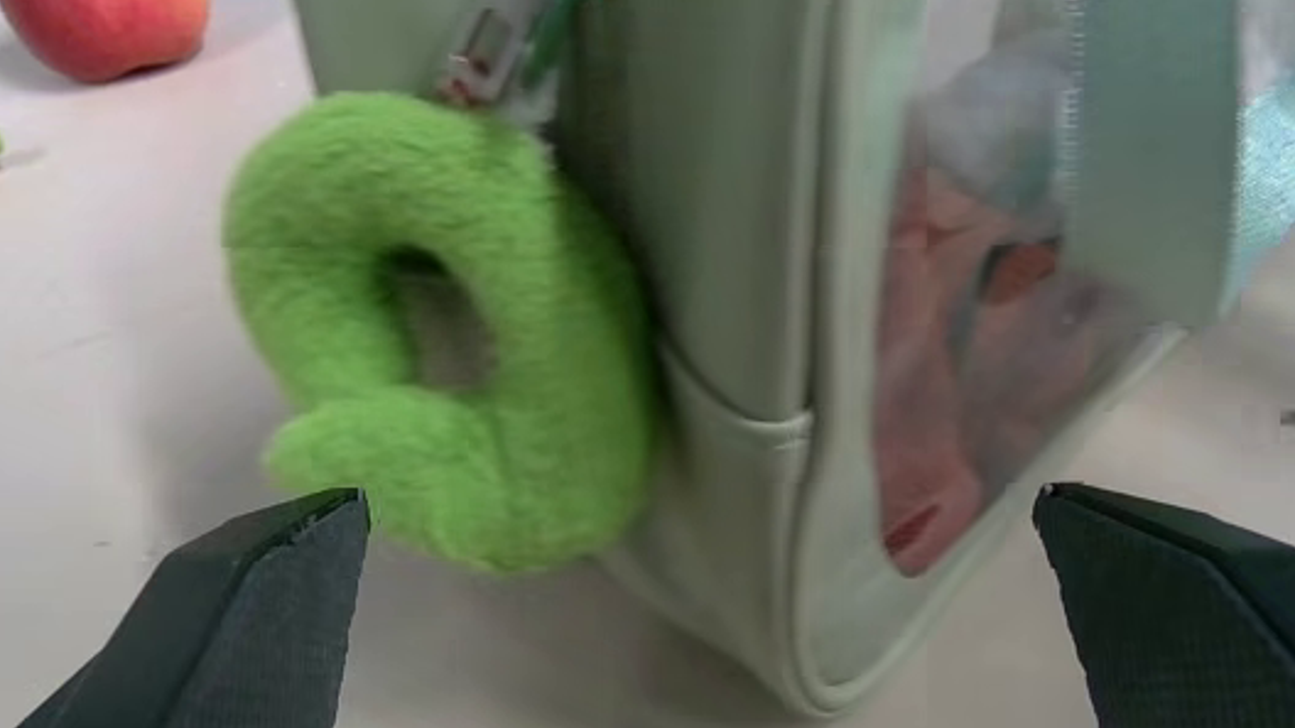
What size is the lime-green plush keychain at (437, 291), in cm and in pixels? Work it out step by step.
Actual size ≈ 5.9 cm
Endpoints: (399, 95), (491, 569)
Size in pixels = √((491 - 399)² + (569 - 95)²) = 483 px
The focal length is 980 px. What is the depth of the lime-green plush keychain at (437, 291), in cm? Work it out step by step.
Depth = focal length × actual size / size in pixels = 980 × 5.9 / 483 = 12.0 cm
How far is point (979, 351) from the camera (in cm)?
15.0
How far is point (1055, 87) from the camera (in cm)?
11.5
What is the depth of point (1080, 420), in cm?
20.5
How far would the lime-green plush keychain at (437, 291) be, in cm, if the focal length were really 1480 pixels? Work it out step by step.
Depth = focal length × actual size / size in pixels = 1480 × 5.9 / 483 = 18.1 cm
